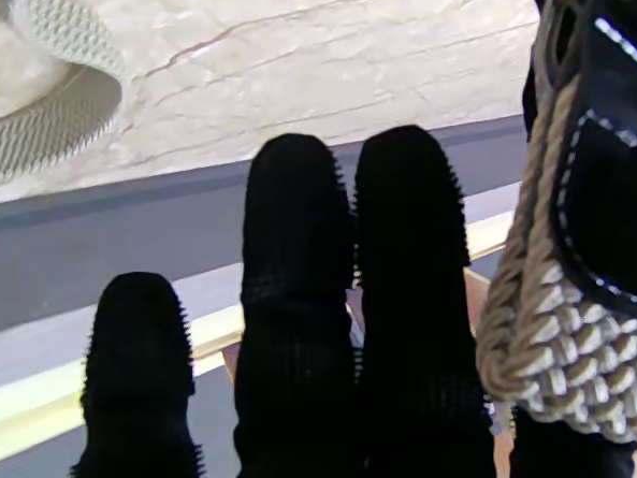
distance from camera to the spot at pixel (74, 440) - 35.1 centimetres.
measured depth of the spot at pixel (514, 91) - 63.1 centimetres.
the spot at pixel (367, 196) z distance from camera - 10.6 centimetres.
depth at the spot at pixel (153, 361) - 12.3 centimetres.
